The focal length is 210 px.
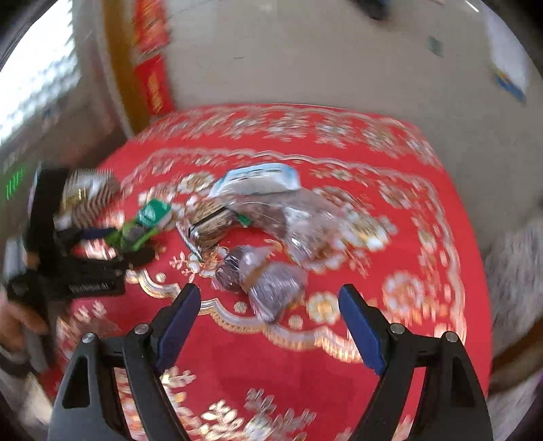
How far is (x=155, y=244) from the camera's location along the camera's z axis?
0.233 meters

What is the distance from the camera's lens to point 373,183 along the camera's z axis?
273 millimetres

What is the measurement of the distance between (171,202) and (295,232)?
19.6 centimetres

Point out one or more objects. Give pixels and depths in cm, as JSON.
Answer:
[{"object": "green packet", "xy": [136, 233], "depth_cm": 21.1}]

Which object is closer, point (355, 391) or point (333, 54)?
point (355, 391)

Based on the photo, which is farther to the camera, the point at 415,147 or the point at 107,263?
the point at 415,147

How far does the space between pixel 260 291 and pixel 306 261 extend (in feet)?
0.221

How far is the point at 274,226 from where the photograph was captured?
0.705ft

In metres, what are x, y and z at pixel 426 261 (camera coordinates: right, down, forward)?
(0.176, 0.036, 0.183)

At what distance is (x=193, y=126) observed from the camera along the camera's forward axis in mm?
477

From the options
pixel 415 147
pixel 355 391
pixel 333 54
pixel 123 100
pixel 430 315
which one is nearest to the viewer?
pixel 355 391

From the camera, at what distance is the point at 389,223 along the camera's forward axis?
22.3 centimetres

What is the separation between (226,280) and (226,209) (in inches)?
3.51

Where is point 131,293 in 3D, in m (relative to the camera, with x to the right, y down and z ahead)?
(-0.155, 0.072, 0.189)

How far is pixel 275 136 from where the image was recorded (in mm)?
384

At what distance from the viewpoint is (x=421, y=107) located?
393mm

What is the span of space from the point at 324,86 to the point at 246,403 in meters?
0.654

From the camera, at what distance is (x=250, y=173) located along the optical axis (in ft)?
0.677
